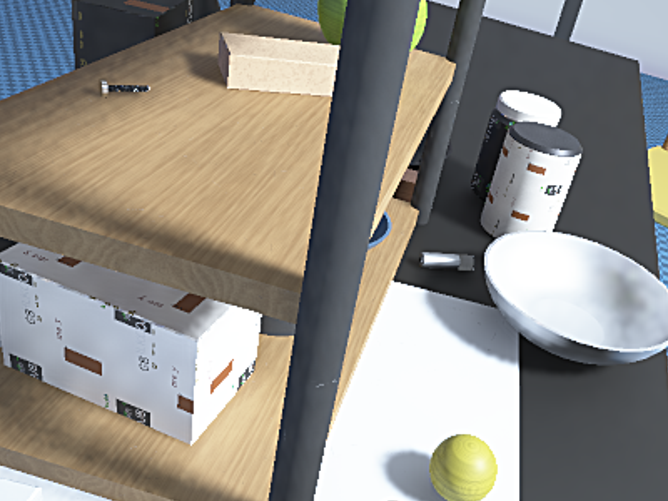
Q: From where this photo was taken, how far away is the battery at (446, 261)?
A: 23.6 inches
B: 35.9 inches
C: 10.1 inches
D: 15.5 inches
A: A
Q: From where this photo was taken, how far away is the box at (122, 339)?
A: 47.3 inches
B: 14.3 inches
C: 7.8 inches
D: 26.0 inches
A: B
Q: From where this photo was taken, how far away is the can at (530, 179)?
A: 24.4 inches
B: 11.3 inches
C: 5.2 inches
A: A
Q: From where this photo was taken, how far away is the spot at (134, 430)?
A: 7.1 inches
B: 15.2 inches
C: 32.5 inches
D: 3.3 inches
A: B
Q: From where this photo was taken, how far away is the spot at (408, 209)?
A: 25.9 inches
B: 46.6 inches
A: A
